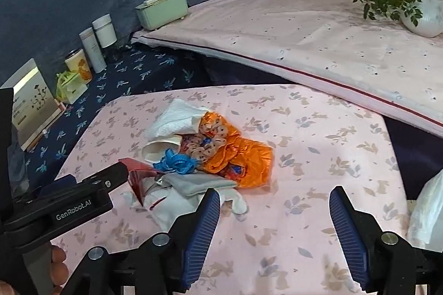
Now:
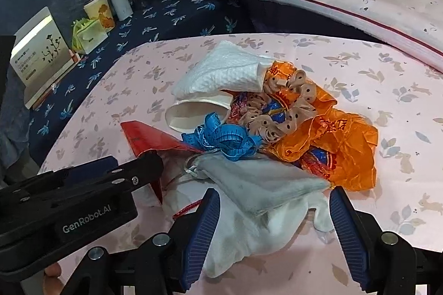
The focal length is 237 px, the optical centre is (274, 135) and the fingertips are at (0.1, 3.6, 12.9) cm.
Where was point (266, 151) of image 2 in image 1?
[201, 168]
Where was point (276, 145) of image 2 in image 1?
[206, 163]
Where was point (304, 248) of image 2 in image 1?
[227, 225]
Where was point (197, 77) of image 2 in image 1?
[159, 127]
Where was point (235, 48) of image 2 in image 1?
[183, 104]
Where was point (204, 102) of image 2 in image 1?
[165, 142]
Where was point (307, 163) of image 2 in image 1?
[228, 174]
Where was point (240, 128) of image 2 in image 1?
[185, 155]
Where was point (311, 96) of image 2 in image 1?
[224, 133]
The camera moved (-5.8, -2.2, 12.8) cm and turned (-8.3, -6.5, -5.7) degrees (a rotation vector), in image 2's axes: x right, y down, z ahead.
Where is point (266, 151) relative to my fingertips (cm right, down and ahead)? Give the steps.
Same point in image 1: (201, 168)
Lens distortion: too large to triangulate
Estimated depth: about 18.6 cm
Right of the camera = (x - centre x) * depth / focal length = (266 - 274) * 18.6 / 237 = -0.6 cm
Down from the camera = (y - centre y) * depth / focal length = (151 - 135) * 18.6 / 237 = 1.3 cm
From the fingertips = (right, down, depth) - fingertips = (-0.6, 1.3, 18.6) - (0.1, 3.6, 12.9) = (-0.7, -2.3, 5.7) cm
If I closed now, would that point be between the fingertips? no
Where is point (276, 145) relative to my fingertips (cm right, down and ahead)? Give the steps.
Same point in image 1: (206, 163)
Lens distortion: too large to triangulate
Estimated depth: about 18.4 cm
Right of the camera = (x - centre x) * depth / focal length = (276 - 274) * 18.4 / 237 = 0.2 cm
Down from the camera = (y - centre y) * depth / focal length = (145 - 135) * 18.4 / 237 = 0.8 cm
From the fingertips = (right, down, depth) - fingertips = (0.2, 0.8, 18.4) - (0.1, 3.6, 12.9) = (0.1, -2.8, 5.5) cm
If I closed now, would that point be between the fingertips? no
